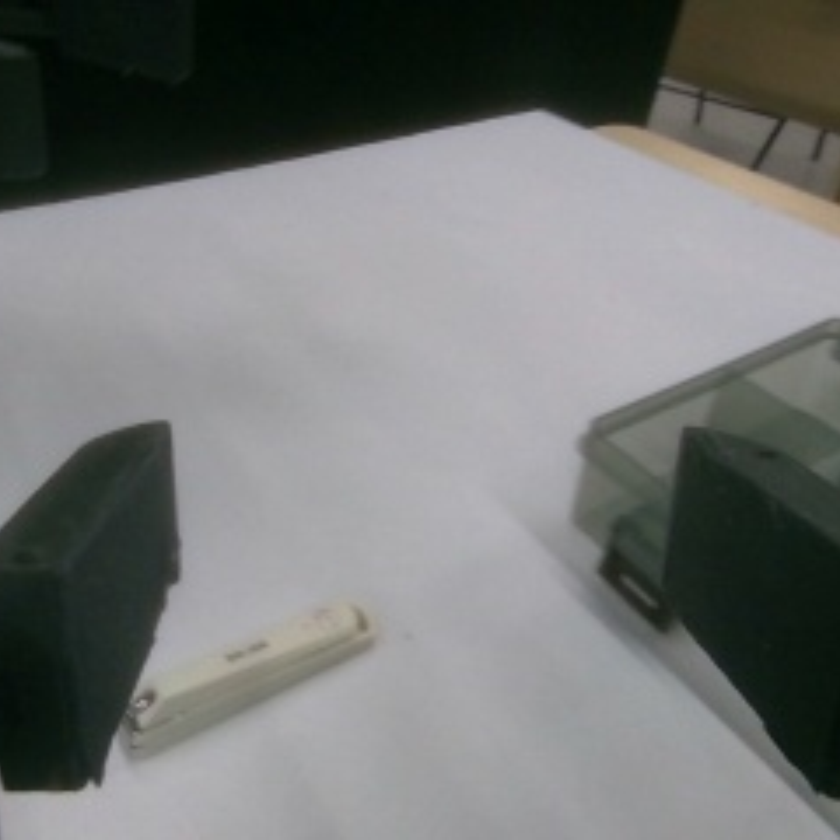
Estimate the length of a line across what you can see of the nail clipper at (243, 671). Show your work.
Actual span ≈ 1.6 cm
Endpoints: (232, 649), (258, 702)
Span in pixels = sqrt((258 - 232)^2 + (702 - 649)^2) = 59 px
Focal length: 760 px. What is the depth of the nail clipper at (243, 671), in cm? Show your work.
Depth = focal length * actual span / span in pixels = 760 * 1.6 / 59 = 20.6 cm
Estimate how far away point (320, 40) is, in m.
0.915
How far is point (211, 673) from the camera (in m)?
0.205
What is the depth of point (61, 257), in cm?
38.5
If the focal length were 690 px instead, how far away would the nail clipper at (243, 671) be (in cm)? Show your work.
Depth = focal length * actual span / span in pixels = 690 * 1.6 / 59 = 18.7 cm
